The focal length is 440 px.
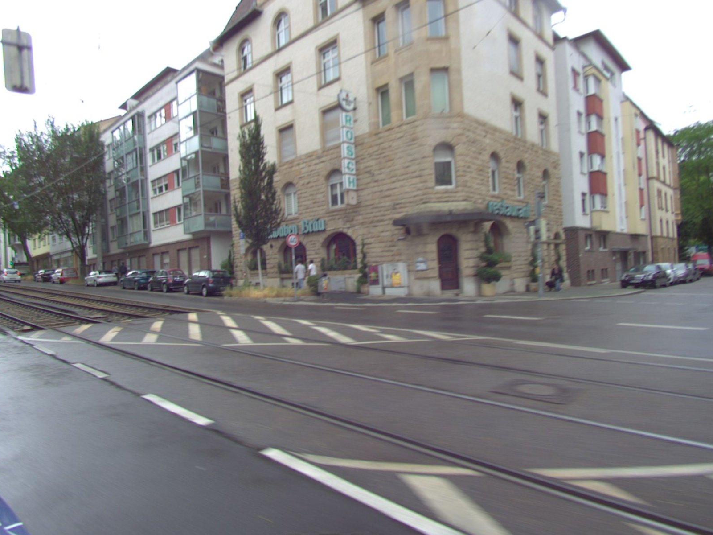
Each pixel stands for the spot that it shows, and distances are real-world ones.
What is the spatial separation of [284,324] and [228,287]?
13521 mm

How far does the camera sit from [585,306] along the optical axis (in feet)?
48.5

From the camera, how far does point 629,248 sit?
39026 millimetres

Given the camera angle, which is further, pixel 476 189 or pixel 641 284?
pixel 641 284

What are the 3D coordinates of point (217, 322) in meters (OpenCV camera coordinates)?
(-4.07, 1.56, 12.76)

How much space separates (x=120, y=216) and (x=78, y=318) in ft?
94.9

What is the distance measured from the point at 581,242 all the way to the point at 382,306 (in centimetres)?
2017

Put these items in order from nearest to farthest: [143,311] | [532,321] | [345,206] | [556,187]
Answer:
[532,321]
[143,311]
[345,206]
[556,187]

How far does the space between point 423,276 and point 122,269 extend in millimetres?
32402

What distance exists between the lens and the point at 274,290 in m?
22.1

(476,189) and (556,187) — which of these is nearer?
(476,189)

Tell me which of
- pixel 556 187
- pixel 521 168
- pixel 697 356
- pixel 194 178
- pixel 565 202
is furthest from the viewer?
pixel 194 178

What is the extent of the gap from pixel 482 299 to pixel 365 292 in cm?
569

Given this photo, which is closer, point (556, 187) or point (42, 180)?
point (556, 187)

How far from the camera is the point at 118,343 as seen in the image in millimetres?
9485

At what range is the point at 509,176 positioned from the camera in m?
23.2

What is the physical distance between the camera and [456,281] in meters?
20.3

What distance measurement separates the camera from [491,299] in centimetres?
1798

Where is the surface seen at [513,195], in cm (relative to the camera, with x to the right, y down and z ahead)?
(807, -359, 2351)

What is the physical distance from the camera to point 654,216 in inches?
2039

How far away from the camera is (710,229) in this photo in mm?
79207

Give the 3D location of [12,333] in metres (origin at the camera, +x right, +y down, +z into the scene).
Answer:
(-10.91, 2.04, 13.50)

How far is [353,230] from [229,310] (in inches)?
301
